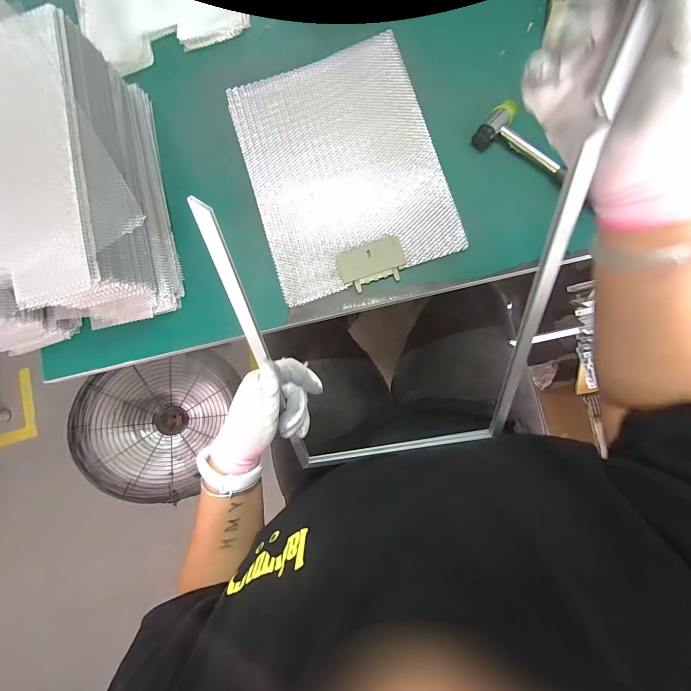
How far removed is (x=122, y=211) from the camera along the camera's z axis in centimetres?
36.1

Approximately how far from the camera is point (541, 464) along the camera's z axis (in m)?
0.28

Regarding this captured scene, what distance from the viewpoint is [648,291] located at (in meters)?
0.24

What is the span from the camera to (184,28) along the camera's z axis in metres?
0.48

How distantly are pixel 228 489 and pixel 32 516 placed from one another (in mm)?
1811

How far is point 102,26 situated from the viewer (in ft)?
1.62

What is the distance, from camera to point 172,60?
1.626 ft

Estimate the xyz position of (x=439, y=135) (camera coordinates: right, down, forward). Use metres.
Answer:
(0.131, -0.291, 0.446)

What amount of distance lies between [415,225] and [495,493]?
324mm

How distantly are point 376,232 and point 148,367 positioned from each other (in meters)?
0.76

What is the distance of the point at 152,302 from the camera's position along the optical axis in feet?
1.37

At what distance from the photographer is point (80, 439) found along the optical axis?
2.669ft

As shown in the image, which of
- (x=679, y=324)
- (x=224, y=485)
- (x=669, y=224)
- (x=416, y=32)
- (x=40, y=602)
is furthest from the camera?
(x=40, y=602)

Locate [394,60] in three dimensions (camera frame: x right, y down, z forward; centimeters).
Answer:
(6.7, -39.2, 44.3)

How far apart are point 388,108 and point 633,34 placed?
1.066ft

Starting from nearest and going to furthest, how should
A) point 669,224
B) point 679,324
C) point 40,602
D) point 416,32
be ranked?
point 669,224, point 679,324, point 416,32, point 40,602

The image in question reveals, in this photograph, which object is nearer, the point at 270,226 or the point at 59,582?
the point at 270,226

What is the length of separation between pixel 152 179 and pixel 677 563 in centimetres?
65.4

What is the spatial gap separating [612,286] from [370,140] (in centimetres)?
35.0

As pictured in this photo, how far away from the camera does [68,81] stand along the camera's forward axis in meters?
0.35

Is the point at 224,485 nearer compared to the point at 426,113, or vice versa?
the point at 224,485

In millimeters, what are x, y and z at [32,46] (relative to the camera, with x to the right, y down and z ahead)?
(-339, -324, 349)

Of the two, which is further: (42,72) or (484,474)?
(42,72)
